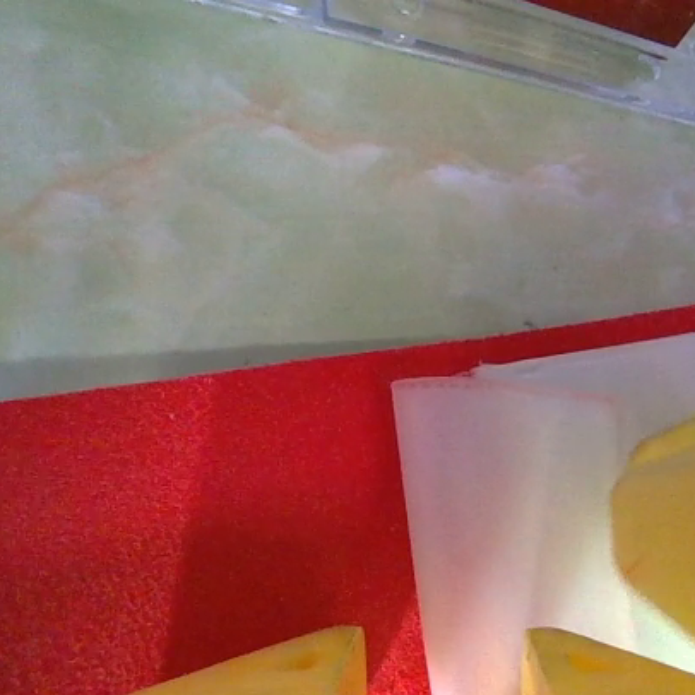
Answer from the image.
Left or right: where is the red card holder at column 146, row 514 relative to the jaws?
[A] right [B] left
[B] left
